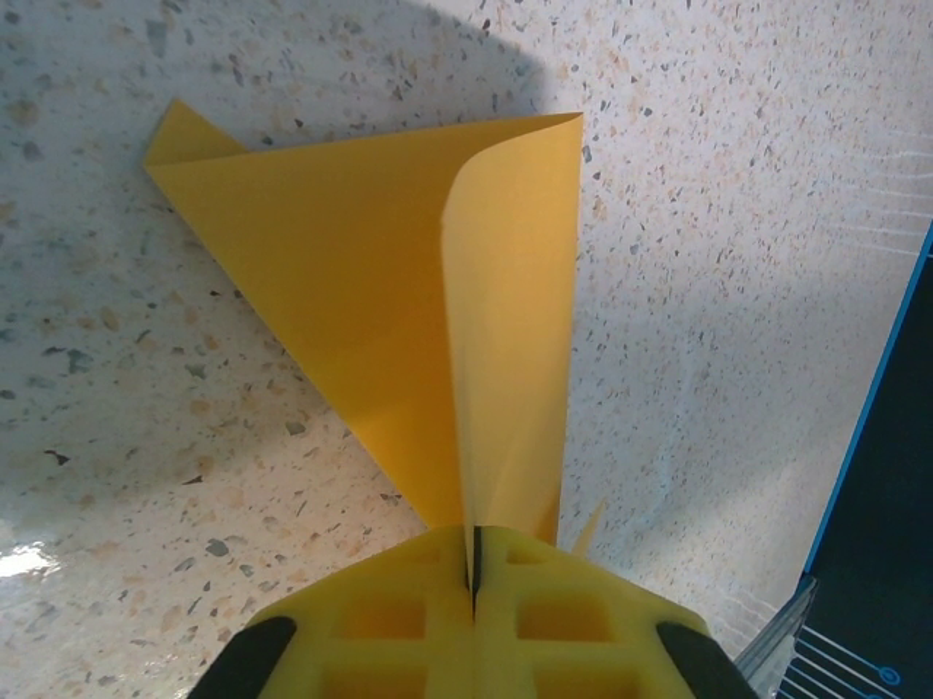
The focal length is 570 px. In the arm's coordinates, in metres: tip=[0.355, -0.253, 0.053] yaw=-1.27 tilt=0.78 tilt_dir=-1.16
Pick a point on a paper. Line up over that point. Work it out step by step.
Paper: at (336, 262)
Where the gripper would land: (339, 456)
Offset right in the picture ≈ -0.001 m
Offset up in the picture ≈ 0.044 m
Picture right, in the arm's axes = (cos(yaw), sin(yaw)) = (cos(-1.27), sin(-1.27)) = (0.296, -0.955)
Picture up, in the arm's axes = (-sin(yaw), cos(yaw)) = (0.955, 0.296)
Move = offset right × picture right + offset up × picture up = -0.001 × (0.296, -0.955) + 0.044 × (0.955, 0.296) = (0.042, 0.014) m
Goal = tip + move = (0.355, -0.253) + (0.042, 0.014) = (0.397, -0.239) m
Length of the move = √(0.042² + 0.014²) = 0.044 m
Lined up already (within 0.02 m)? 0.044 ≥ 0.02, so no
